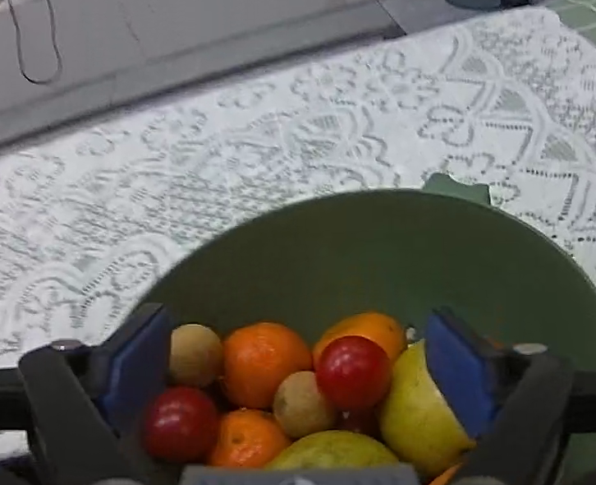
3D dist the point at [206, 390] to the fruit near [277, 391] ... 3.3 centimeters.
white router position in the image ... Not in the image.
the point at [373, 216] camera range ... 28.5 centimeters.
